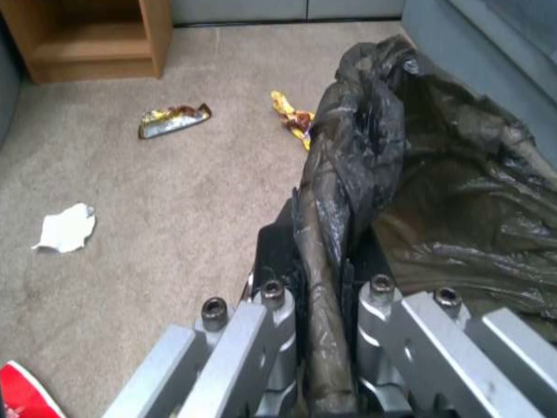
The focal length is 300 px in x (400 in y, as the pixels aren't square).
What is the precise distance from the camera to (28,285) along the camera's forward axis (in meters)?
0.587

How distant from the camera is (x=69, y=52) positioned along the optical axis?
0.959m

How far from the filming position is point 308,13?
1252 mm

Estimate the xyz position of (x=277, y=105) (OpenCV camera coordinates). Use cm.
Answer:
(-0.1, -22.5, 88.3)

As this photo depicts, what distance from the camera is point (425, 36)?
1.098 m

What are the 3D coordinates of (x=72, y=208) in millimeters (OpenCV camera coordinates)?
(-464, -1, 685)

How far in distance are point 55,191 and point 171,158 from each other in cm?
26.9

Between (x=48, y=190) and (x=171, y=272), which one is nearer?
(x=171, y=272)

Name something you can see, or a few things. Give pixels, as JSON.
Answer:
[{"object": "bunched dark liner bag", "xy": [335, 230]}]

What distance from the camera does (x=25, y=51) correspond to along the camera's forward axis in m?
0.915

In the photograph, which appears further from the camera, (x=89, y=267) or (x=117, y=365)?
(x=89, y=267)

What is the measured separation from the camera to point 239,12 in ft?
4.012

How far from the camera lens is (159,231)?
2.190ft

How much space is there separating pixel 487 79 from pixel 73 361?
3.443 ft

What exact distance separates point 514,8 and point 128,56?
1.070 meters

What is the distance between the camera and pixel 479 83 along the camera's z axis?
81.8 centimetres

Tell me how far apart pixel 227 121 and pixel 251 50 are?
0.355 meters

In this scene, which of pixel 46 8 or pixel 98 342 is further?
pixel 46 8
